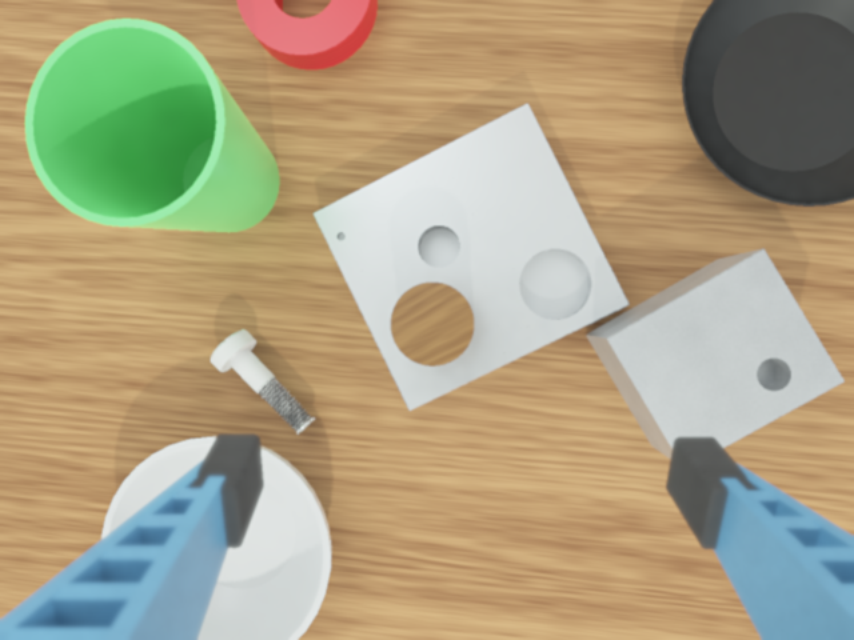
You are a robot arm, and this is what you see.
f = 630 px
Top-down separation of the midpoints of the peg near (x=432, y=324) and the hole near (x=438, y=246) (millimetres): 37
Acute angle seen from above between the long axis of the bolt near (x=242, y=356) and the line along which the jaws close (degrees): 45
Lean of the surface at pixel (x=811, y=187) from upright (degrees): 52
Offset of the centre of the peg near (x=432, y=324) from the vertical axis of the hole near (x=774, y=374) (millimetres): 142
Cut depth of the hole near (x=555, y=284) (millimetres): 10
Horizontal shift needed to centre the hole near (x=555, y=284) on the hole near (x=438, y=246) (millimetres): 58
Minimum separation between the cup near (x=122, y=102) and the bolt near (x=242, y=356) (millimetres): 49
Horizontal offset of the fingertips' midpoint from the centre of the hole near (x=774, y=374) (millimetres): 124
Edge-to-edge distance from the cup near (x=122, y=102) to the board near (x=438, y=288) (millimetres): 24
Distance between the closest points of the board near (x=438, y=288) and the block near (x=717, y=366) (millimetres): 4
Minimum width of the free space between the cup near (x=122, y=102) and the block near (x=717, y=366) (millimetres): 165
